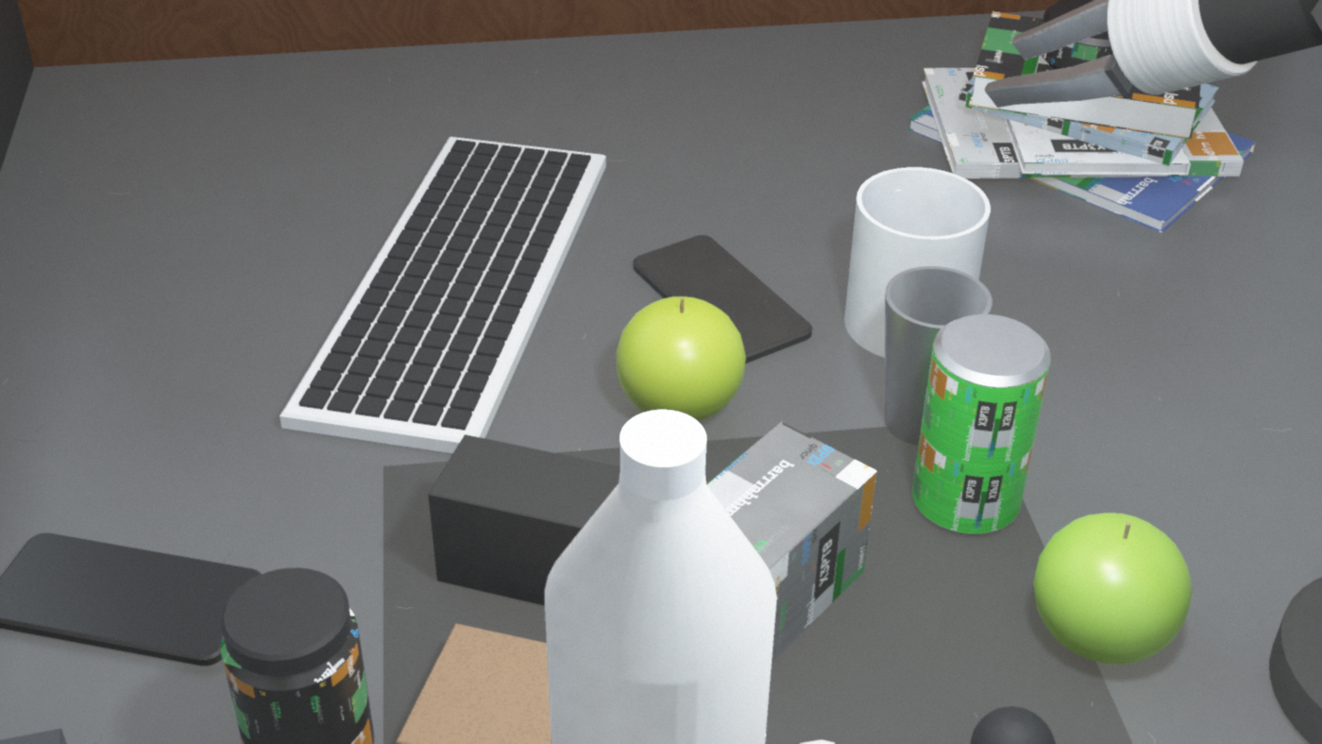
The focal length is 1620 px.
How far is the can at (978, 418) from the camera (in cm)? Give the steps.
Physical span ≈ 13.2 cm
Endpoints: (956, 531), (999, 315)
Span in pixels = sqrt((999 - 956)^2 + (531 - 315)^2) = 220 px
Distance = focal length * physical span / span in pixels = 1620 * 13.2 / 220 = 97.2 cm
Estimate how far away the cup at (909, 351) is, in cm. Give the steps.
Physical span ≈ 9.2 cm
Endpoints: (884, 398), (954, 269)
Span in pixels = sqrt((954 - 884)^2 + (398 - 269)^2) = 147 px
Distance = focal length * physical span / span in pixels = 1620 * 9.2 / 147 = 101.4 cm
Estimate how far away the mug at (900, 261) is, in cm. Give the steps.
Physical span ≈ 8.5 cm
Endpoints: (851, 257), (979, 270)
Span in pixels = sqrt((979 - 851)^2 + (270 - 257)^2) = 129 px
Distance = focal length * physical span / span in pixels = 1620 * 8.5 / 129 = 106.7 cm
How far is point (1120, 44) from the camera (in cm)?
101.2
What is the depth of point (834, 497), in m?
0.88
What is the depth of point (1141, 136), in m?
1.26
